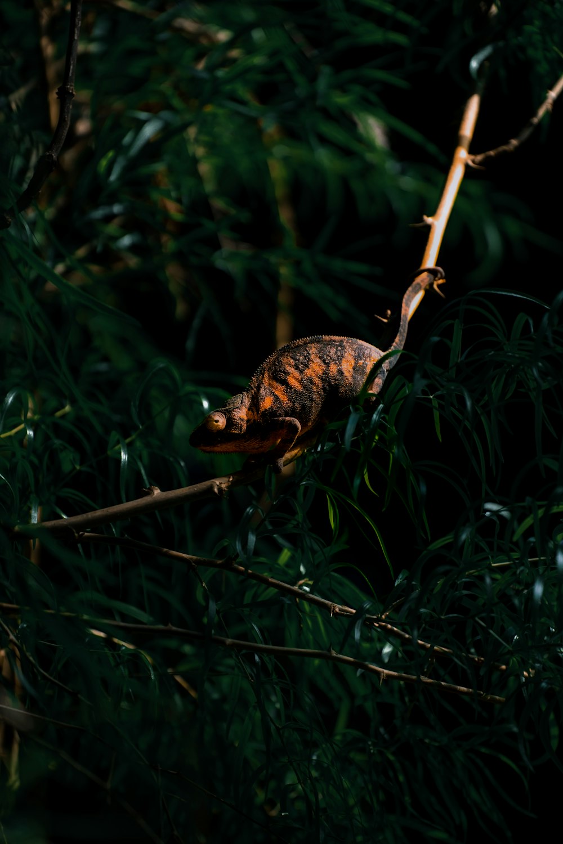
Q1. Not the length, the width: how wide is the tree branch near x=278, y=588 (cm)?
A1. 0.7 centimetres

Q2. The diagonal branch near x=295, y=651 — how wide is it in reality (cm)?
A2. 0.5 centimetres

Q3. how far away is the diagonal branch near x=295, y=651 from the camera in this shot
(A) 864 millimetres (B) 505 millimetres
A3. A

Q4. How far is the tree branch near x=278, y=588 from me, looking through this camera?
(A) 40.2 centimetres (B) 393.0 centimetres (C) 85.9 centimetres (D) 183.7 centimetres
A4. C

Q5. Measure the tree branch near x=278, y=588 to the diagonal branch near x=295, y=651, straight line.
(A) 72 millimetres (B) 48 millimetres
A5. B

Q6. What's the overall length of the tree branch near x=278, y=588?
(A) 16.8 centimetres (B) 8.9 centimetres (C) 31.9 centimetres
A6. C

